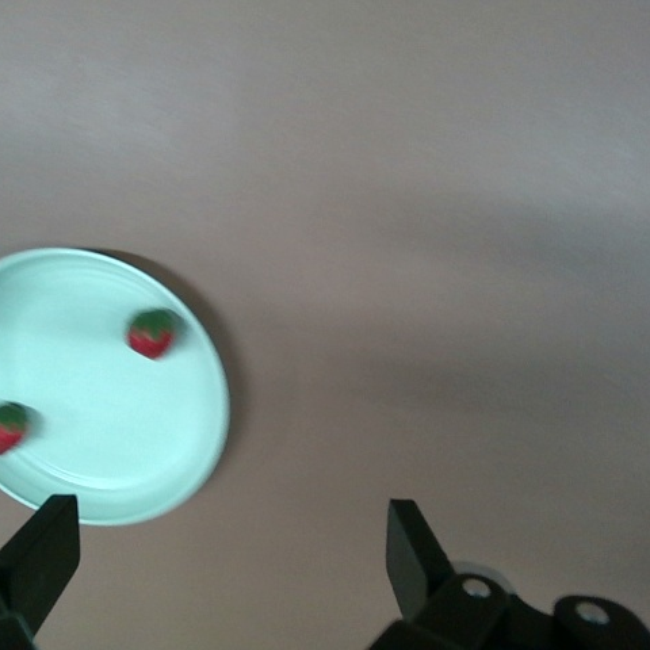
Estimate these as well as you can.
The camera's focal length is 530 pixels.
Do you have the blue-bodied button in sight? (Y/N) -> N
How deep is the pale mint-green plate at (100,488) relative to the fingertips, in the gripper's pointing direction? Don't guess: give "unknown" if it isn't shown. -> approx. 0.217 m
